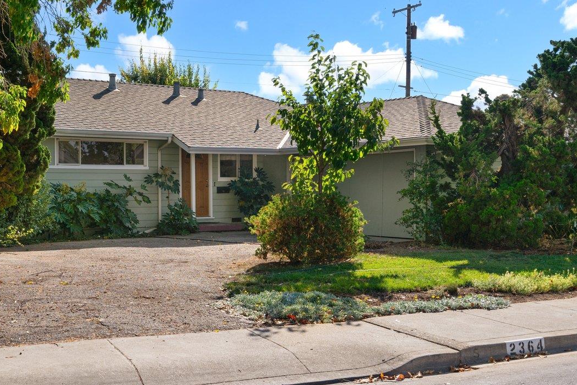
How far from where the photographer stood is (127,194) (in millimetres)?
19288

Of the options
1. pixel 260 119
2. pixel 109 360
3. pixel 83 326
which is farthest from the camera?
pixel 260 119

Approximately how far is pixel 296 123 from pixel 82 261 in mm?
4831

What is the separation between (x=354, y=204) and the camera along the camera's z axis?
13110 millimetres

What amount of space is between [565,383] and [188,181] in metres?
16.0

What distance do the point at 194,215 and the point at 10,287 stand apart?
421 inches

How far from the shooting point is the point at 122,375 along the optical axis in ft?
20.4

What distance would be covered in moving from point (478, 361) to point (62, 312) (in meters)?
5.06

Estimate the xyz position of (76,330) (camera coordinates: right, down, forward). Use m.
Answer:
(-2.43, 1.59, 7.68)

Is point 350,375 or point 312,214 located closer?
point 350,375

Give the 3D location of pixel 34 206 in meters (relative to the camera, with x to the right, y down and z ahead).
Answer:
(-5.80, 0.32, 15.32)

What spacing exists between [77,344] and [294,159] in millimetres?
7879

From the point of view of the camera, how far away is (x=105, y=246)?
1551 centimetres

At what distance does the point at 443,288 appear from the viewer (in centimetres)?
1057

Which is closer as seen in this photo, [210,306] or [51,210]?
[210,306]

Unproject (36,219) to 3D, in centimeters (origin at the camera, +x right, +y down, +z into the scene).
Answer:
(-582, 61, 1548)

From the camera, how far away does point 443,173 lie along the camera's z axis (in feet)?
55.3

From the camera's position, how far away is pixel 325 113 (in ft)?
41.4

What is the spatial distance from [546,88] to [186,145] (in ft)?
32.2

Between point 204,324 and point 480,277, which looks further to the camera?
point 480,277

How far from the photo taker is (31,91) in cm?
1074

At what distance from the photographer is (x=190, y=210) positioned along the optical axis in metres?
20.2

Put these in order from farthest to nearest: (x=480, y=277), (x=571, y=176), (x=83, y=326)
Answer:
(x=571, y=176), (x=480, y=277), (x=83, y=326)
